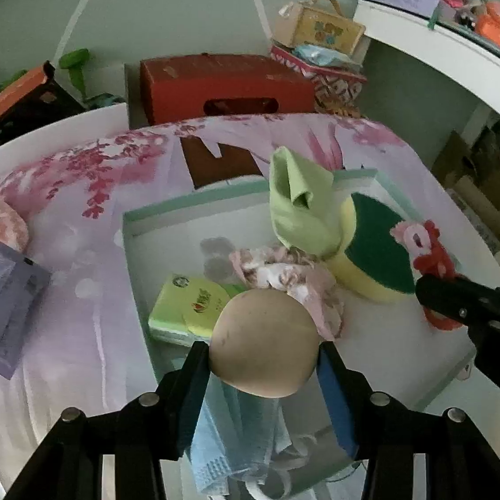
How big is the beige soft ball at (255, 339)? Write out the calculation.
True span ≈ 4.6 cm
Endpoints: (213, 328), (316, 356)
Apparent span = sqrt((316 - 213)^2 + (356 - 328)^2) = 107 px
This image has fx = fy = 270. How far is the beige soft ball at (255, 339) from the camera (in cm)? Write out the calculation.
Distance = focal length * true span / apparent span = 270 * 4.6 / 107 = 11.6 cm
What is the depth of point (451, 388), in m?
0.189
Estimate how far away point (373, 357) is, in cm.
19.7
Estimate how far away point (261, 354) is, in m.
0.109
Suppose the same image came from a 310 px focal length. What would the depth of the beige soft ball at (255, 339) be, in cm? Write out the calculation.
Distance = focal length * true span / apparent span = 310 * 4.6 / 107 = 13.3 cm
